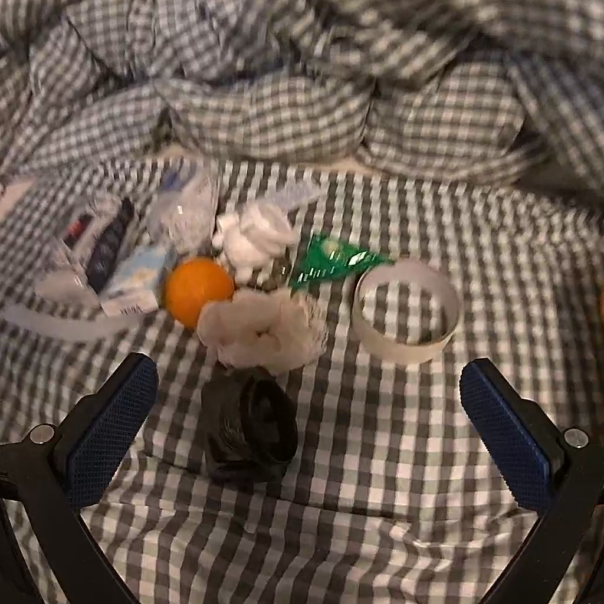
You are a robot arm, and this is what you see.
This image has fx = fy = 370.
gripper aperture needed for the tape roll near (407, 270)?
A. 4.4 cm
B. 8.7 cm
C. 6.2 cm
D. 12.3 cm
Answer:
B.
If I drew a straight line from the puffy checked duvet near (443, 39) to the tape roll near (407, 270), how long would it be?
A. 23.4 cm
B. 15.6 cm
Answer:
A.
